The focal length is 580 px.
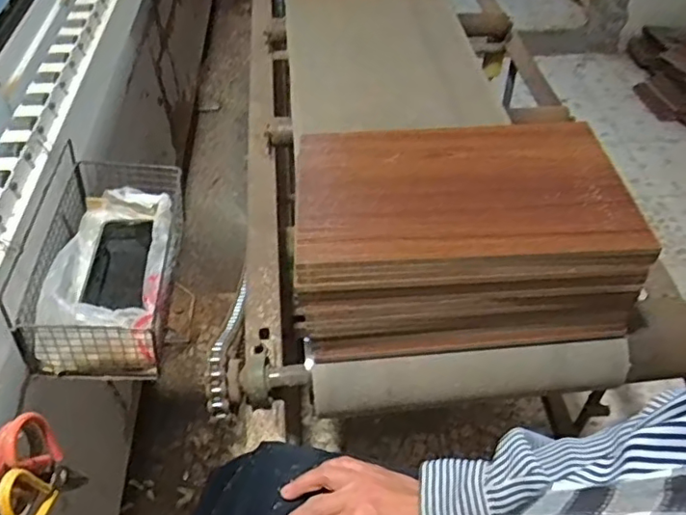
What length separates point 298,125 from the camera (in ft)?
3.469

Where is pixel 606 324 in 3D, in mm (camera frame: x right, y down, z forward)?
(330, 84, 728)

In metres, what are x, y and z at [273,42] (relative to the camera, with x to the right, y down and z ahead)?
(-0.175, -0.536, 1.454)

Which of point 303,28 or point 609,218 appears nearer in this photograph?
point 609,218

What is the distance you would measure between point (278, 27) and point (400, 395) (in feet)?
3.314

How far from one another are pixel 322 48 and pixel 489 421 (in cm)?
95.6

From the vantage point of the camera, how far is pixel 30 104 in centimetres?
69.1

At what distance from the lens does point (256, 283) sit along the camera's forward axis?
0.917 metres

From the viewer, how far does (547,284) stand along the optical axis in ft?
2.138

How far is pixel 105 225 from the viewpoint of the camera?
2.511ft

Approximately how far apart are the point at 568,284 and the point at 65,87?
67.6 cm

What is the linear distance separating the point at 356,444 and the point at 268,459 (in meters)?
0.861

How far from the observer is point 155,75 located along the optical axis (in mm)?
1647

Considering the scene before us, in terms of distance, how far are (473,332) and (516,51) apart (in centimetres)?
109.9

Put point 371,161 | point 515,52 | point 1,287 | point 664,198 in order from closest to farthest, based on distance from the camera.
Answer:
point 1,287
point 371,161
point 515,52
point 664,198

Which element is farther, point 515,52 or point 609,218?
point 515,52

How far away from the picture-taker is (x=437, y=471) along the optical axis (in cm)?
53.7

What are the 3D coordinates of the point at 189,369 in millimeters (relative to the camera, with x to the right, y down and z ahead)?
(-398, 291, 1506)

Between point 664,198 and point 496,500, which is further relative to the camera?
point 664,198

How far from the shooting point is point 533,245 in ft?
2.063

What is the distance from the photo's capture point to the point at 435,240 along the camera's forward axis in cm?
63.9

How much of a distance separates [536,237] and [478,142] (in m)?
0.188

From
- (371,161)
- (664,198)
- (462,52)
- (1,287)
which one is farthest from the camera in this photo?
(664,198)
